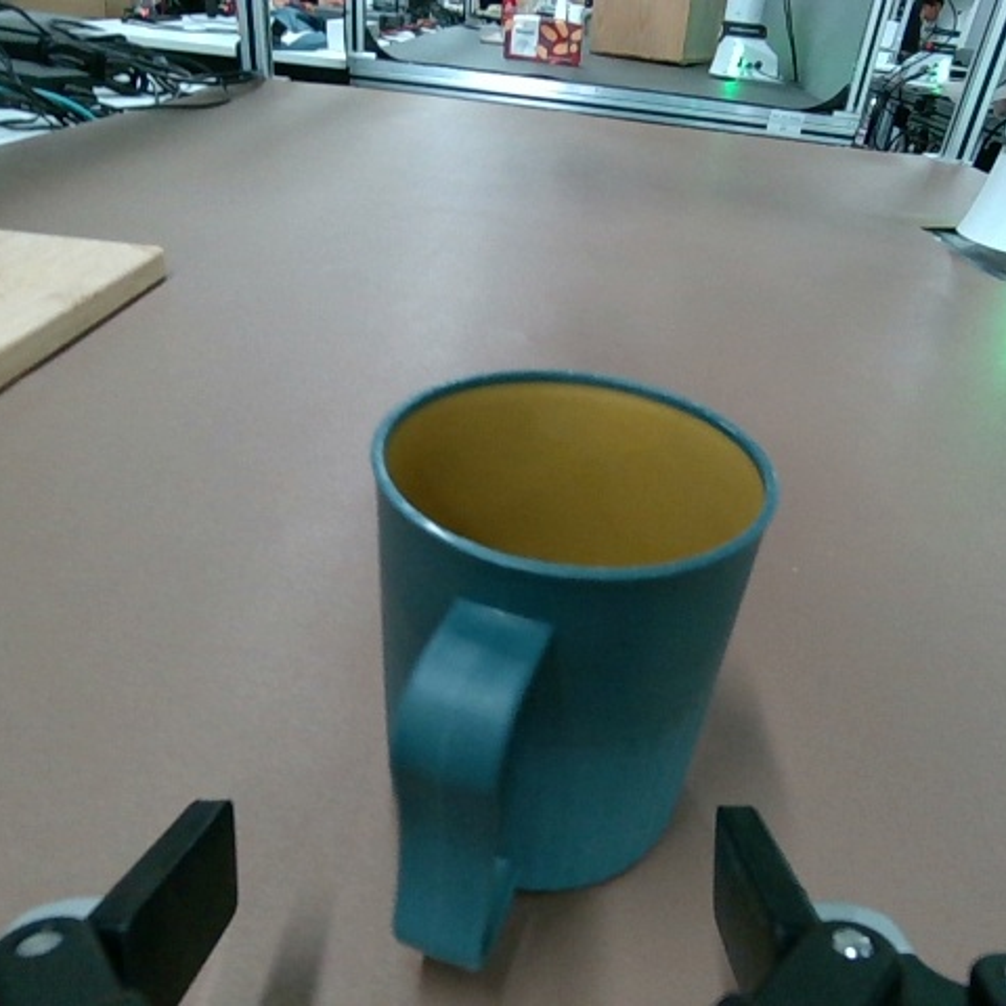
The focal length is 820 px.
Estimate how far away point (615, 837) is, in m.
0.177
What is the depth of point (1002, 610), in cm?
29.3
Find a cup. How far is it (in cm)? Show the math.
Position in the image: (573, 518)
Edges: (570, 374), (593, 882)
Size in pixels = sqrt((593 - 570)^2 + (882 - 374)^2) = 509 px
Real size: about 11.8 cm
Depth = focal length * real size / size in pixels = 820 * 11.8 / 509 = 19.0 cm
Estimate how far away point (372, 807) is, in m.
0.200
